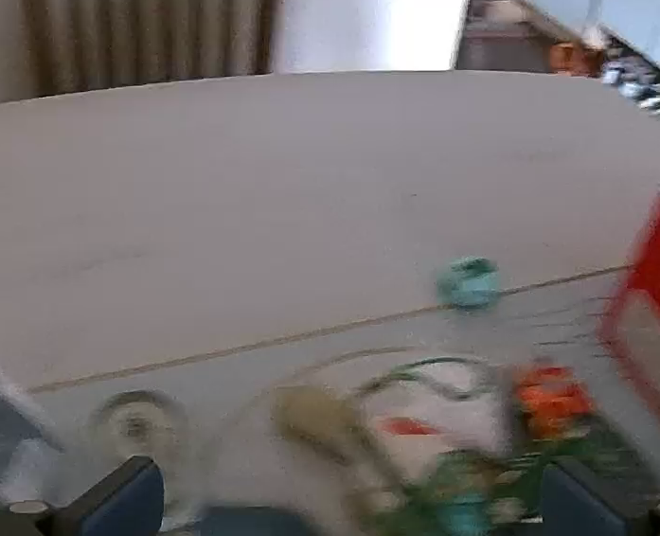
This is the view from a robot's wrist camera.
> The surface at (187, 188) and the surface at (200, 346): distance? Use a full sentence.
Between the surface at (187, 188) and the surface at (200, 346), the distance is 14.1 centimeters.
> How much distance separates the camera from the surface at (187, 188)? Use a full sentence.
The estimated depth of the surface at (187, 188) from the camera is 47.1 centimeters.
> How far is the surface at (200, 346) from me, looking through this camera? Use a full sentence.
Judging by eye, the surface at (200, 346) is 36.9 centimeters from the camera.
> How far into the scene is the surface at (613, 401), counting from the camera? Use a full sentence.
Judging by eye, the surface at (613, 401) is 36.9 centimeters from the camera.
> the depth at the surface at (604, 64)? Use a full sentence.
Seen from the camera, the surface at (604, 64) lies at a depth of 251.3 centimeters.
> Depth estimate for the surface at (542, 224), please. Use a full sentence.
Seen from the camera, the surface at (542, 224) lies at a depth of 48.8 centimeters.
